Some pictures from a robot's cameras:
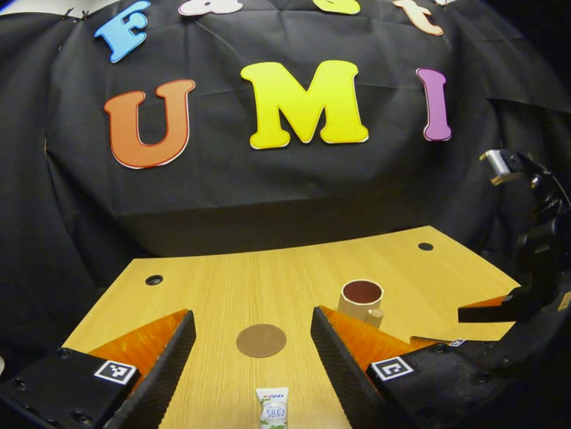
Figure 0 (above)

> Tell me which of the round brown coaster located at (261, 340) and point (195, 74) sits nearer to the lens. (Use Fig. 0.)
Looks like the round brown coaster located at (261, 340).
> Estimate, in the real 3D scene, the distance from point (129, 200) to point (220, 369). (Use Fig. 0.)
Around 54.1 centimetres.
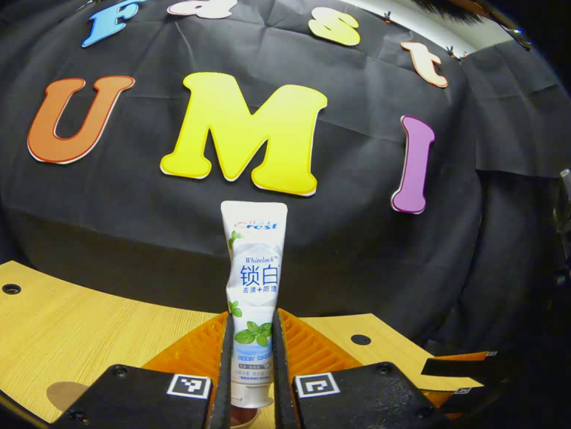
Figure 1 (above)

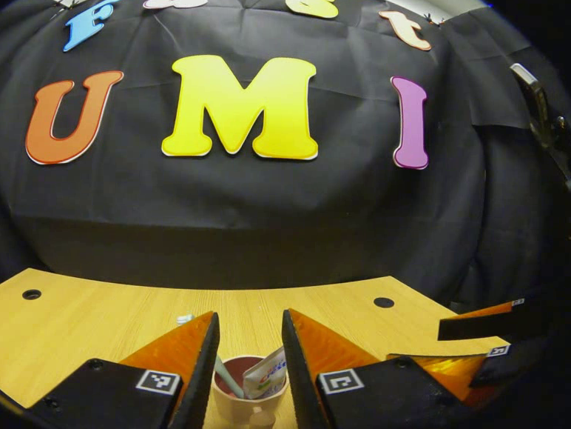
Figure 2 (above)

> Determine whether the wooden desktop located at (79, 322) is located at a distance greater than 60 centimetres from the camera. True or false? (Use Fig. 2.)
False.
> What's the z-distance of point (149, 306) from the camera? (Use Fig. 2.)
It's about 40.7 centimetres away.
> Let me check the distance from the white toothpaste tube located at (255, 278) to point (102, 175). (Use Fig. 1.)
It's about 48.9 centimetres.
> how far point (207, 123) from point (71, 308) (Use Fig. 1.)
I'd say 56.1 centimetres.
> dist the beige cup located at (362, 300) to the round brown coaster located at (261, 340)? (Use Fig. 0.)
17.1 centimetres or so.
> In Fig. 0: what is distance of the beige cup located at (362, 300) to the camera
33.0 centimetres, roughly.
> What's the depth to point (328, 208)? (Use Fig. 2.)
About 56.2 centimetres from the camera.
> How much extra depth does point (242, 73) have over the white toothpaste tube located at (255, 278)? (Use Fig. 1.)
Approximately 34.5 centimetres.
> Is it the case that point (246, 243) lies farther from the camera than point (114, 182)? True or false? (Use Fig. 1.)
False.
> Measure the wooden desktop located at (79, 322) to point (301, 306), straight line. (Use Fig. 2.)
About 48.1 centimetres.
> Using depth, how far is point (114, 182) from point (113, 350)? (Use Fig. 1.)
Around 39.1 centimetres.
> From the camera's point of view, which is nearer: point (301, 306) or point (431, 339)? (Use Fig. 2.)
That would be point (431, 339).
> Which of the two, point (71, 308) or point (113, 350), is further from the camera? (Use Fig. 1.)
Point (71, 308) is the farther one.
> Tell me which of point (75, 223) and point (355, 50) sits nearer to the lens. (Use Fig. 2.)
Point (75, 223) is nearer.
